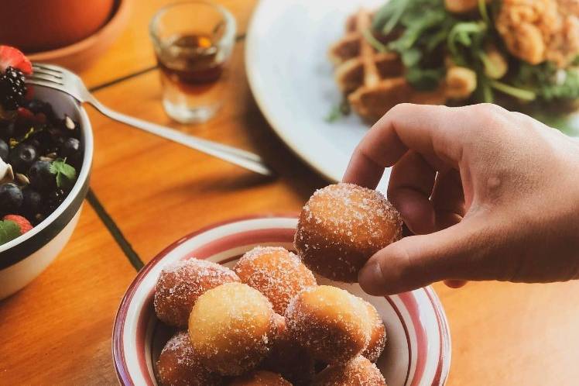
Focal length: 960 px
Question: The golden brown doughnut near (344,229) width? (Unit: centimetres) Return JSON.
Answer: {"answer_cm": 4.6}

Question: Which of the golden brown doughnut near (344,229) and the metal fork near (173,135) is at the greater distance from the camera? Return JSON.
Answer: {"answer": "metal fork"}

